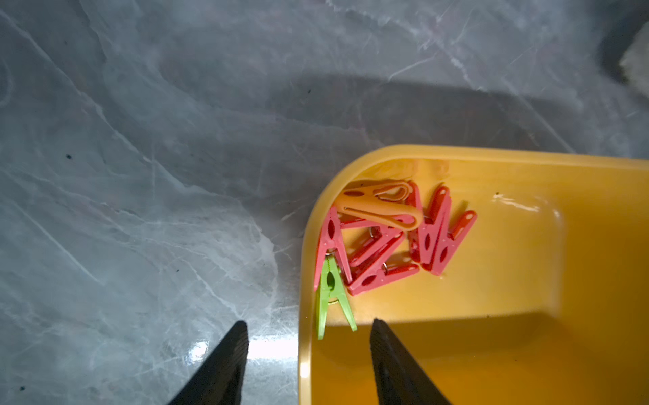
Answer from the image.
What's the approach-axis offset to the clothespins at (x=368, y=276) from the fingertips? 6.2 centimetres
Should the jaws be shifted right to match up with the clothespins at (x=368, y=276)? yes
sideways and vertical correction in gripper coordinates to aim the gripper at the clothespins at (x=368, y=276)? right by 3.9 centimetres / down by 3.2 centimetres
